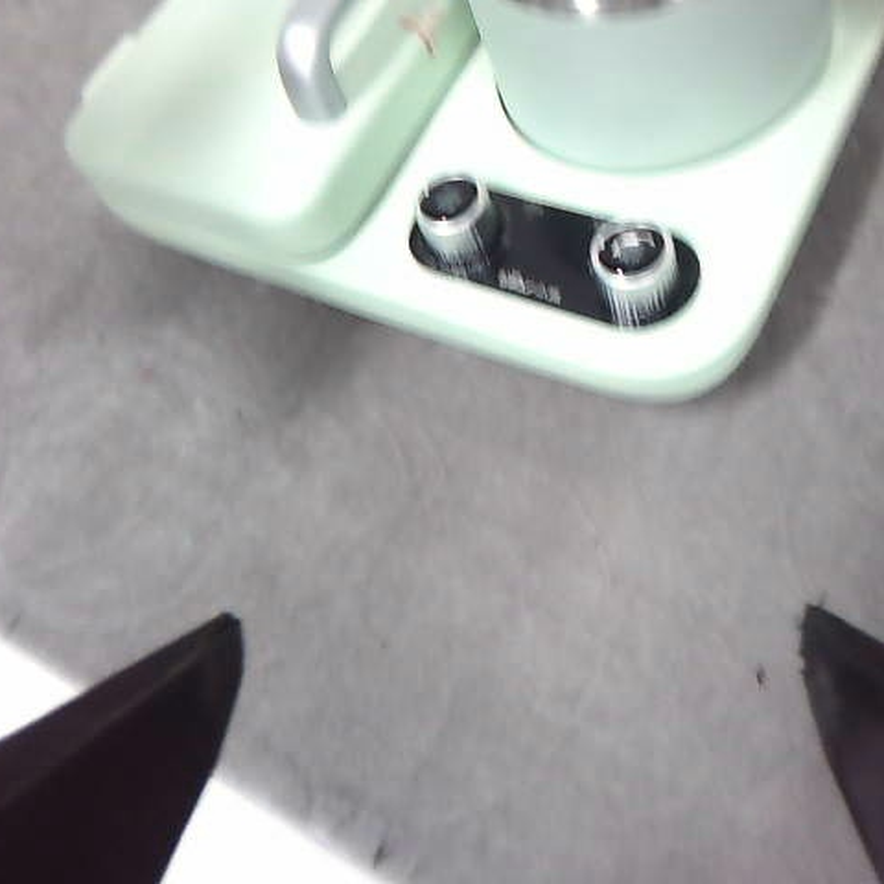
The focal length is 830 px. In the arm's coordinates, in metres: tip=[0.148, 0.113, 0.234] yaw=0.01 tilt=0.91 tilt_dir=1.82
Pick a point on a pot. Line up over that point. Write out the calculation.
Pot: pixel (654, 83)
Going straight down, the gripper lands at: (685, 795)
Offset right in the image ~ 0.019 m, ignoring height (the point only appears left of the landing spot because of the viewpoint)
Offset up in the image ~ 0.238 m
Image right, in the arm's axes = (cos(yaw), sin(yaw)) = (cos(0.01), sin(0.01)) = (1.000, 0.010)
Image up, in the arm's axes = (-sin(yaw), cos(yaw)) = (-0.010, 1.000)
Move = offset right * image right + offset up * image up = 0.019 * (1.000, 0.010) + 0.238 * (-0.010, 1.000) = (0.017, 0.238) m
Goal = tip + move = (0.148, 0.113) + (0.017, 0.238) = (0.165, 0.351) m
Distance to move = sqrt(0.017**2 + 0.238**2) = 0.239 m
Lined up already (within 0.02 m)? 0.239 >= 0.02, so no
